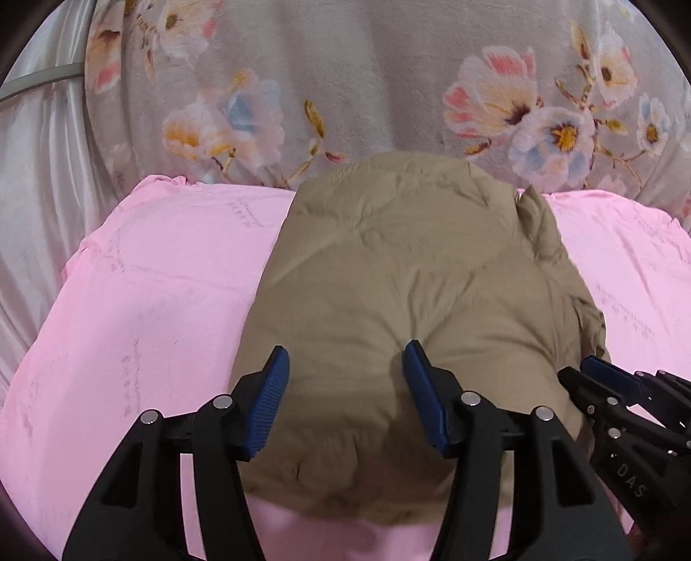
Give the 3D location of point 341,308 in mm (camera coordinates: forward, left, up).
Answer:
(131, 2, -14)

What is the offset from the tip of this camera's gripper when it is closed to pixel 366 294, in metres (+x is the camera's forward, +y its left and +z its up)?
(0.004, -0.011, 0.028)

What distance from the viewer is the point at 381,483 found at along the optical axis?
8.7cm

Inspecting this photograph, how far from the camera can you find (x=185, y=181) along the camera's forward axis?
0.481 meters

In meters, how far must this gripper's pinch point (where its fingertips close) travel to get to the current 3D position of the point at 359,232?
0.076

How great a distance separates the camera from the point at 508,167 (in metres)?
0.402

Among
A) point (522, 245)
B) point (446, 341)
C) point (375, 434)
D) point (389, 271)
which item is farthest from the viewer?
point (522, 245)

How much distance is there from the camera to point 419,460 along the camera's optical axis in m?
0.085

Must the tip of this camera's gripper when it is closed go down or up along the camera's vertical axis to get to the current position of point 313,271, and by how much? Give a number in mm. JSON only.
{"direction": "up", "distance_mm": 40}

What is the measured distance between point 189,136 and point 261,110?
17.0 centimetres

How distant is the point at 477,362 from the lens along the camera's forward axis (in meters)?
0.108

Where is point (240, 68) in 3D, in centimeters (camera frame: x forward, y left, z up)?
(30.7, 17.2, 34.9)

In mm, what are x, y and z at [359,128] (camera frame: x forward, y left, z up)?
(387, -23, 250)

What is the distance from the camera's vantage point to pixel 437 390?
0.080 metres

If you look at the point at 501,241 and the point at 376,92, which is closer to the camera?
the point at 501,241

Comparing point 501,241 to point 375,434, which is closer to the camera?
point 375,434

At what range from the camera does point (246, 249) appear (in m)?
0.316

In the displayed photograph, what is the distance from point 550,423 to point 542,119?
507mm

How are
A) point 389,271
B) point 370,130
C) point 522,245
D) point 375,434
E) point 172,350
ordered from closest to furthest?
1. point 375,434
2. point 389,271
3. point 522,245
4. point 172,350
5. point 370,130

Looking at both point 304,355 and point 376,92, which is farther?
point 376,92

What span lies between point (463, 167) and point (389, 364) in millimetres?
198

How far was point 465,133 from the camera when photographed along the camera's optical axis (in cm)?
36.9

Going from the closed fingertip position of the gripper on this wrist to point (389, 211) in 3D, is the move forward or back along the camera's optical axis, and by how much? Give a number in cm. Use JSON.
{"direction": "forward", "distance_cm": 4.8}

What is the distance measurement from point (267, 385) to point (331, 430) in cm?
3.6

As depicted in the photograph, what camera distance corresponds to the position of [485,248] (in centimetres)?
15.5

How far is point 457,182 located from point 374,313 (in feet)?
0.483

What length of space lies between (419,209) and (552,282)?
11.1 centimetres
